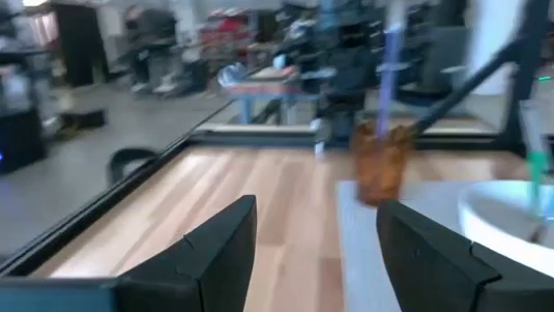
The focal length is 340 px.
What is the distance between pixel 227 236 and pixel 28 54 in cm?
449.1

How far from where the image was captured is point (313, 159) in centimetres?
67.9

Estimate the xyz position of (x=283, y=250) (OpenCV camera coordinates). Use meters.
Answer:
(0.008, 0.113, 0.400)

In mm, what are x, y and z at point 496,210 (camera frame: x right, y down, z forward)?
(263, 66, 386)

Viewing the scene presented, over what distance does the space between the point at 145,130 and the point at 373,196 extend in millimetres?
3836

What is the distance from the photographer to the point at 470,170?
1.925 ft

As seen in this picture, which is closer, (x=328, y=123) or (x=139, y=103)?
(x=328, y=123)

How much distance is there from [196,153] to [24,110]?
10.593 ft

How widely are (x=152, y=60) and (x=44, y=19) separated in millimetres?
1200

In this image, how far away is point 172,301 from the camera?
46 mm

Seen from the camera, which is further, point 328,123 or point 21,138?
point 21,138

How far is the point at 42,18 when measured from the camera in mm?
3728

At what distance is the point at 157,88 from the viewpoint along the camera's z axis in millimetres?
4644

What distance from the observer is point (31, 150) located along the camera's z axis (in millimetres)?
3194

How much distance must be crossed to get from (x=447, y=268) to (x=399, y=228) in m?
0.022

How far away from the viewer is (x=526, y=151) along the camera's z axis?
0.661 metres

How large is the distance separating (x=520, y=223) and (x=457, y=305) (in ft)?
1.368

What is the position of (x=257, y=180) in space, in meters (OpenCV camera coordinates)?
(-0.034, 0.044, 0.590)

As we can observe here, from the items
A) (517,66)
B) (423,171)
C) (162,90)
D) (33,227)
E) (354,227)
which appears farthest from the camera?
(162,90)

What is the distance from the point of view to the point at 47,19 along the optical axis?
377.2 centimetres

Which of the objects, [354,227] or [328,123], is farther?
[328,123]

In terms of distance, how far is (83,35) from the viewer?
4.143 m

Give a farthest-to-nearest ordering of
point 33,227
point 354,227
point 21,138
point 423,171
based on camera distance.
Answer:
point 21,138 → point 33,227 → point 423,171 → point 354,227
